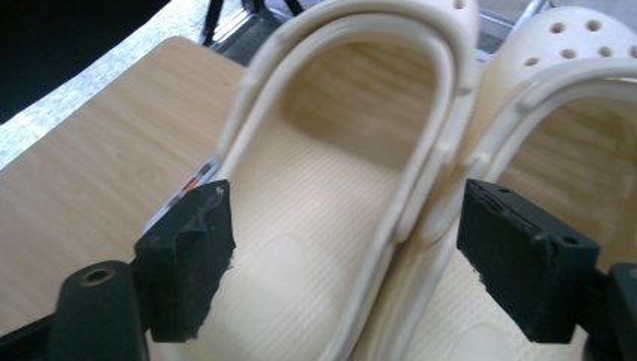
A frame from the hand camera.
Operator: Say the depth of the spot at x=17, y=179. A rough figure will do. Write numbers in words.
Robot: Three hundred ninety-one millimetres.
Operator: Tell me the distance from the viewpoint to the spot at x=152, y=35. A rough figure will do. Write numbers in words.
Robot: One thousand five hundred five millimetres.
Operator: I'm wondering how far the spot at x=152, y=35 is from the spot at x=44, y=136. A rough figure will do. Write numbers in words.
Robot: One thousand three hundred thirteen millimetres.
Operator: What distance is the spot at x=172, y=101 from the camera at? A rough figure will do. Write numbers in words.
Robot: Four hundred forty-six millimetres.
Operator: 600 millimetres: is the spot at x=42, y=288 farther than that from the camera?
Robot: No.
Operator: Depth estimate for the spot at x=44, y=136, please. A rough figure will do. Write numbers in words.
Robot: Four hundred twenty millimetres.
